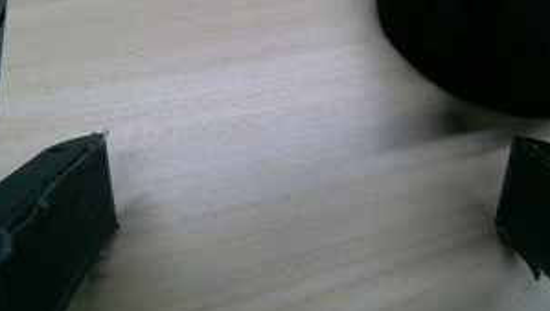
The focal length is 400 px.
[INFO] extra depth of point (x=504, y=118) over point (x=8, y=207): 5.0 centimeters
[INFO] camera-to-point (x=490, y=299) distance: 9.1 centimeters
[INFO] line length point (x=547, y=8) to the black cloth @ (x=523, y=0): 0.5 centimeters
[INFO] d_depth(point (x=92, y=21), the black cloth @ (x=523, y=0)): 4.5 centimeters
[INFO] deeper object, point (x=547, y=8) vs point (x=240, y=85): point (x=240, y=85)
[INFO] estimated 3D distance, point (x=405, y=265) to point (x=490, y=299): 1.9 centimeters
